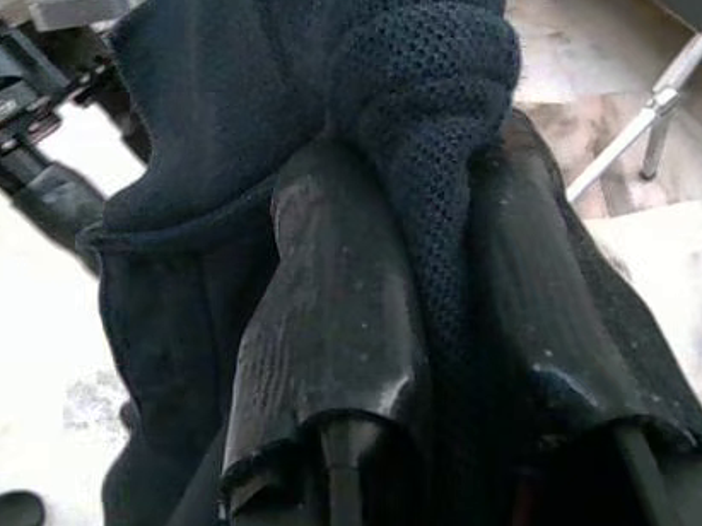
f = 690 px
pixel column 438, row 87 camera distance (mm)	66
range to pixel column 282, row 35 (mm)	96
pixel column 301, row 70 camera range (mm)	93
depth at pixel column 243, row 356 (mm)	63
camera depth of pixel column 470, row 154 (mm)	68
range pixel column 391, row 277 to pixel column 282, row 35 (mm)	51
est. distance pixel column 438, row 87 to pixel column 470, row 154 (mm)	7
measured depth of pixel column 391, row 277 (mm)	61
